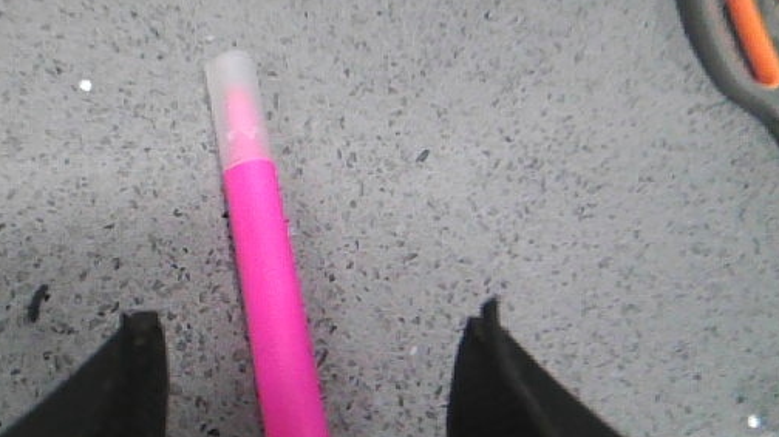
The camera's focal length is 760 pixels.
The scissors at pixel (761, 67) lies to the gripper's right.
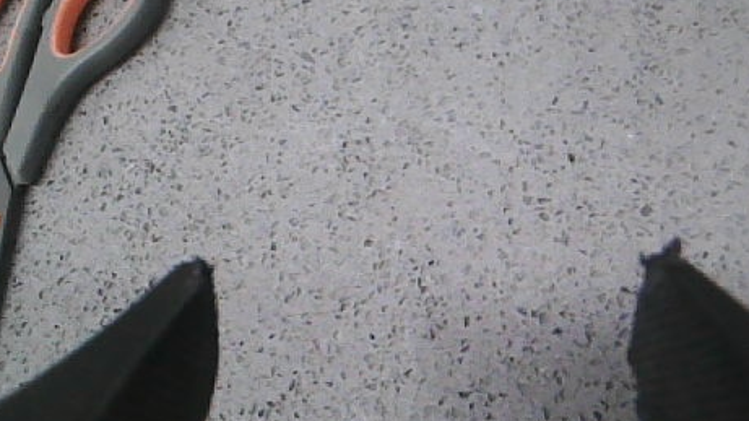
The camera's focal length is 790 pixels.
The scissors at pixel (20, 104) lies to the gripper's left.
